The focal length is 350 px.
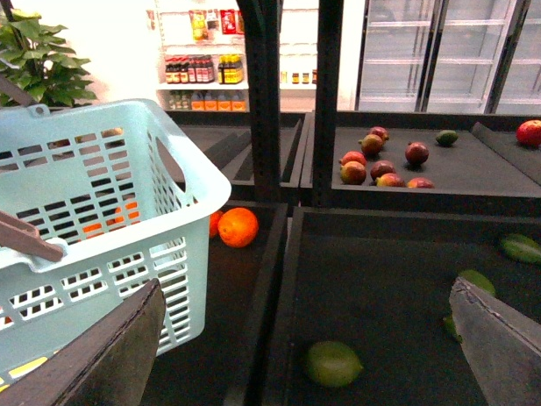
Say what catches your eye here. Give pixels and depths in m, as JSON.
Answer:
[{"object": "basket", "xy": [121, 239], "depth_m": 0.234}, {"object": "green fruit", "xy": [333, 363], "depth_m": 0.499}]

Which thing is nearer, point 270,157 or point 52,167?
point 52,167

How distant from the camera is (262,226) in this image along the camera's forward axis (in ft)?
2.63

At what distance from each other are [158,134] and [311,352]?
37.3 centimetres

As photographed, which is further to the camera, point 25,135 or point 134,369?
point 25,135

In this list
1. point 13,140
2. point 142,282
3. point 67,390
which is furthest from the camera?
point 13,140

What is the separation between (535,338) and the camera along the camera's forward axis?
0.07m

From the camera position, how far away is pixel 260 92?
67.4cm

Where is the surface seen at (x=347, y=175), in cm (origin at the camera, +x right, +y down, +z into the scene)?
(23.1, -8.1, 104.7)

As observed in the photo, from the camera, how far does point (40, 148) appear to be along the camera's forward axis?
430mm

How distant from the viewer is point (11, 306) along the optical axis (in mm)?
221

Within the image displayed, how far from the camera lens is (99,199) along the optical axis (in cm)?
46.5

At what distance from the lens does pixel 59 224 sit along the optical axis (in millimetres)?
449

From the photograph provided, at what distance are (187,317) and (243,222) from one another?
12.70 inches

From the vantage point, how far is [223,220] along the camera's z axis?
62.9 centimetres

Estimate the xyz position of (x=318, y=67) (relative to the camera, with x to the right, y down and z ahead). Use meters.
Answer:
(0.096, -0.271, 0.700)

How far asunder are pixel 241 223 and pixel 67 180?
0.32 metres

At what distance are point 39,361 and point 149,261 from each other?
0.14 meters
